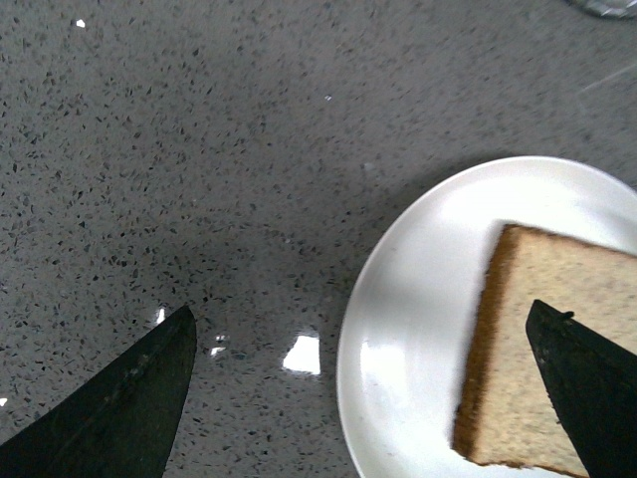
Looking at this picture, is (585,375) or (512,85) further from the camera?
(512,85)

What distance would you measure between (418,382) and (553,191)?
0.371 ft

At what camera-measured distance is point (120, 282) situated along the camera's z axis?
0.16 metres

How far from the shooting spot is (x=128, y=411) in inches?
2.80

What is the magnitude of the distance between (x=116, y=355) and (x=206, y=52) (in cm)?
13.3

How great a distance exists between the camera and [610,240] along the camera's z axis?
0.20m

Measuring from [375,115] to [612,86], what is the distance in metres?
0.14

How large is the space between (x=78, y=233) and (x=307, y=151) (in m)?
0.10

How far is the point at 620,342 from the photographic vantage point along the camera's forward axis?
0.605ft

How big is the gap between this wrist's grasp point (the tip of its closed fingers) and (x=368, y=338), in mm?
76

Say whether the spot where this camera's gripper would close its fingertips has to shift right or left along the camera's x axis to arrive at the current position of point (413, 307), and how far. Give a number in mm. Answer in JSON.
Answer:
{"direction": "right", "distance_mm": 33}

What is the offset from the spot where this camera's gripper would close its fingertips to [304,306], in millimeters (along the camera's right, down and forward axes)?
(-16, 8, 73)

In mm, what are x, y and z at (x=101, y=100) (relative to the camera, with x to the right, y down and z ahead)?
(-90, -60, 163)

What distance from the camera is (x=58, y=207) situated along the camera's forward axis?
15.8 cm

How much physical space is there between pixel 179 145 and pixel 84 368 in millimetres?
98

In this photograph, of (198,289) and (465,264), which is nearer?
(198,289)

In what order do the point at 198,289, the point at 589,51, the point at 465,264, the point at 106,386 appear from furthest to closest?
1. the point at 589,51
2. the point at 465,264
3. the point at 198,289
4. the point at 106,386

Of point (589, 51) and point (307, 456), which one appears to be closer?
point (307, 456)

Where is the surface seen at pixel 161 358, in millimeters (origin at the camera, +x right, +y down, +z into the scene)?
(-32, 23, 82)

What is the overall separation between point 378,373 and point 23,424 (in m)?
0.14

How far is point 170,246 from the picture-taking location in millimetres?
165

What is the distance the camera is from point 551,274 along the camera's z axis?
0.18m

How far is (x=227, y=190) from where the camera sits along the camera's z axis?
17.0cm

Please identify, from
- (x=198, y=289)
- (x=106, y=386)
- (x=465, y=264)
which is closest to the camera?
(x=106, y=386)

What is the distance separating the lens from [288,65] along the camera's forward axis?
0.18 metres

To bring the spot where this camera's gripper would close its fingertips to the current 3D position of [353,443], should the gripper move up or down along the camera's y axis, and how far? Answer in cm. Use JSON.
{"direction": "down", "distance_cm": 6.1}

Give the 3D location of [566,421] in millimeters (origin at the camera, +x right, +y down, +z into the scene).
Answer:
(56, 39, 88)
